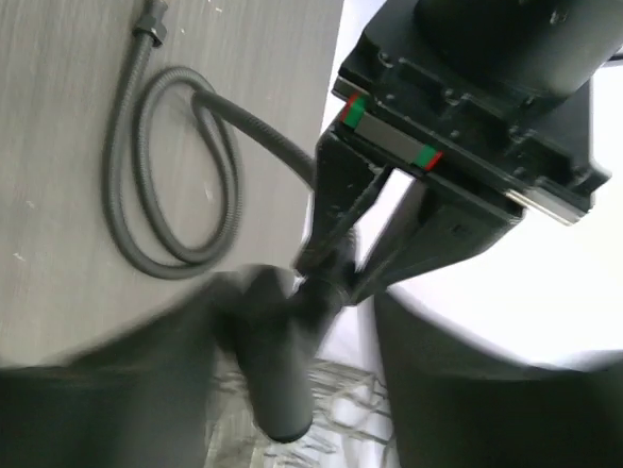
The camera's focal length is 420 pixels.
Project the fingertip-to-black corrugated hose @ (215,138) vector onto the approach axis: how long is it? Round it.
28 cm.
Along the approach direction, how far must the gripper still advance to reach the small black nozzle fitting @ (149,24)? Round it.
24 cm.
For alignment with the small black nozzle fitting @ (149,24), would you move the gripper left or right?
Left.
